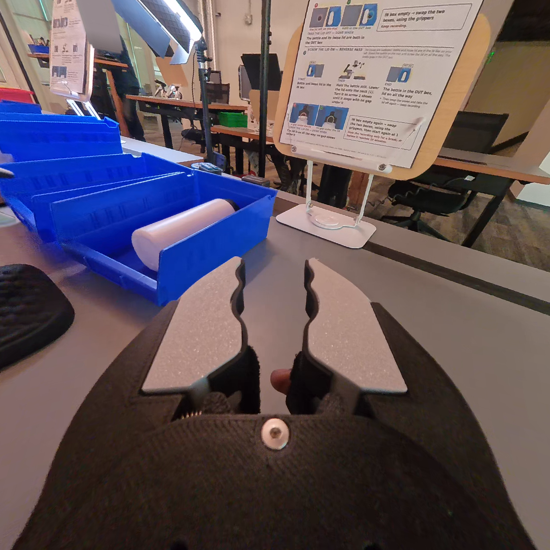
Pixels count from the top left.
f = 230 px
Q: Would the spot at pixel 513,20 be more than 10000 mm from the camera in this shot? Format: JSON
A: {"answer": false}
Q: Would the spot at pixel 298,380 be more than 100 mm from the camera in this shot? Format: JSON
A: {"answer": true}
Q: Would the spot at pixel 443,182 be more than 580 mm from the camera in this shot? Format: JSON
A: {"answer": true}
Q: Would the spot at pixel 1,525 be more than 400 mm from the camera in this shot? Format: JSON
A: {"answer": false}
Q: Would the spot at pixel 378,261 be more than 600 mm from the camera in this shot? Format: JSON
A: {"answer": false}
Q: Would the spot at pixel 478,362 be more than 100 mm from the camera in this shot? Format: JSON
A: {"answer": true}
